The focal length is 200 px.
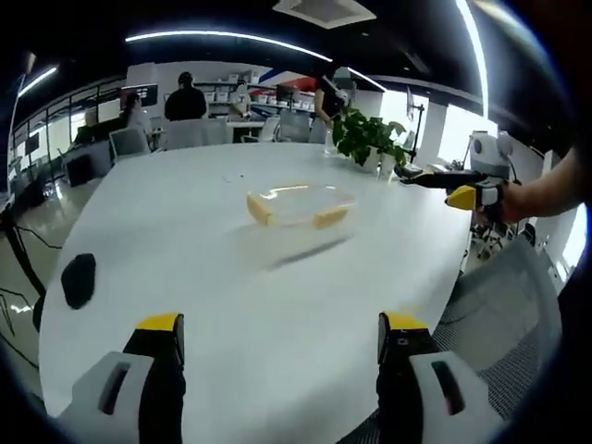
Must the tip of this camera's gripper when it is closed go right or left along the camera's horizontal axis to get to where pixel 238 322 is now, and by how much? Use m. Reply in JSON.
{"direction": "left", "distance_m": 0.054}

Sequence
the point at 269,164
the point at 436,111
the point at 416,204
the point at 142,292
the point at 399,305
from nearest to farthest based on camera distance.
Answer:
the point at 142,292 → the point at 399,305 → the point at 416,204 → the point at 269,164 → the point at 436,111

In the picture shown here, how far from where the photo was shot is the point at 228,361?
145mm

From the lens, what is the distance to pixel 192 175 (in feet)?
1.79

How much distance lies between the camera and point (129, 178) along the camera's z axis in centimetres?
49.8

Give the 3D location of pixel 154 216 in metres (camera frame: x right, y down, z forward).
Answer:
(-0.276, -0.014, 0.330)

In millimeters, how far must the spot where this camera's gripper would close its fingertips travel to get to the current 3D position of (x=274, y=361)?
86

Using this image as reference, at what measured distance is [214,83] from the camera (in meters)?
3.89

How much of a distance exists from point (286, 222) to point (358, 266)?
13.3 cm

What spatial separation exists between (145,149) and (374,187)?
1854 mm

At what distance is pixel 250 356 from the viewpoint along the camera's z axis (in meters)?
0.15

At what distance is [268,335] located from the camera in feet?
0.58

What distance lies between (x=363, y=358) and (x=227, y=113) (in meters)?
5.26

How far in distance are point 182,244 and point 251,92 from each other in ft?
17.57

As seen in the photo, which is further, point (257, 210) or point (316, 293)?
point (257, 210)

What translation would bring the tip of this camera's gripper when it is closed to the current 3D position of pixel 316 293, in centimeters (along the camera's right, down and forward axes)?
(3.5, 3.7, 11.0)

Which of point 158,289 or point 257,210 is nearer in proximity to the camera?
point 158,289

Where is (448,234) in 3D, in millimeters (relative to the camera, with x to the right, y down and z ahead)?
(451, 30, 427)

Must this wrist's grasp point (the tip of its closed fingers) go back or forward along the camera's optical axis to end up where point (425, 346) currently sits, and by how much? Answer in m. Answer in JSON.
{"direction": "back", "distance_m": 0.064}

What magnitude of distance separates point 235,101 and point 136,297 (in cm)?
499.7

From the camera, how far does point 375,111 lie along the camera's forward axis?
194.56 inches

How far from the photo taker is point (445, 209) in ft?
2.00

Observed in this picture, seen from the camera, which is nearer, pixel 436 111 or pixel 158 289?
pixel 158 289

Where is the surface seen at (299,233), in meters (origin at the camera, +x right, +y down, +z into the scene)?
(0.015, 0.017, 0.344)

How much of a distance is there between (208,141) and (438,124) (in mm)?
5532

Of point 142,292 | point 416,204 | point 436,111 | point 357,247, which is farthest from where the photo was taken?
point 436,111

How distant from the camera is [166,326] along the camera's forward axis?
0.256ft
